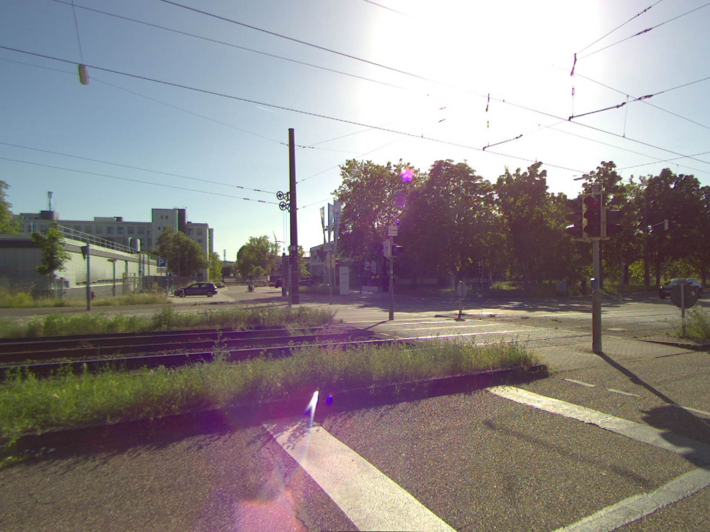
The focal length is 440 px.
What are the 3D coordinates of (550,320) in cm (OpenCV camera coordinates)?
(657, 175, 1438)

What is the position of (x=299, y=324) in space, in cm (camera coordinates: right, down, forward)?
(-155, 159, 1247)

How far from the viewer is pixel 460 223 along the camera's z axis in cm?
3911

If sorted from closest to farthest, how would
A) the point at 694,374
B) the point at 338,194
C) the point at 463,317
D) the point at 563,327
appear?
the point at 694,374 → the point at 563,327 → the point at 463,317 → the point at 338,194

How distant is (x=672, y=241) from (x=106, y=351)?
64078 millimetres

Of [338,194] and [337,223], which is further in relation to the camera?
[338,194]

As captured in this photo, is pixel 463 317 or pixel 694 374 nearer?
pixel 694 374

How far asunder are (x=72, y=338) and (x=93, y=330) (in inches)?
37.6

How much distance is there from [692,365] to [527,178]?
1409 inches

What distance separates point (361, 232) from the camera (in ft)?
186

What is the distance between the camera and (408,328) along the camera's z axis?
465 inches

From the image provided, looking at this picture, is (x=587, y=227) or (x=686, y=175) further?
(x=686, y=175)

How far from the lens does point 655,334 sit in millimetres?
10249

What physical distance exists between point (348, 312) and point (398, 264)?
32.8 metres

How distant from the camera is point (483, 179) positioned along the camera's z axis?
43.4 meters

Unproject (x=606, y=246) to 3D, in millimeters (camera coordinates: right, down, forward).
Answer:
(26437, -2018, 44814)

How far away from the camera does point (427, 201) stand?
40.9m

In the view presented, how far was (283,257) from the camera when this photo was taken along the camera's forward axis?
28.9 meters

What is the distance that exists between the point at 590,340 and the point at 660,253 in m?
54.6

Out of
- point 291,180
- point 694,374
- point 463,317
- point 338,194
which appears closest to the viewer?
point 694,374

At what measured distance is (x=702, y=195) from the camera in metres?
57.5

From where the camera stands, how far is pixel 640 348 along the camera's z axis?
8817 mm

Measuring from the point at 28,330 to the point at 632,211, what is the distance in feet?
169
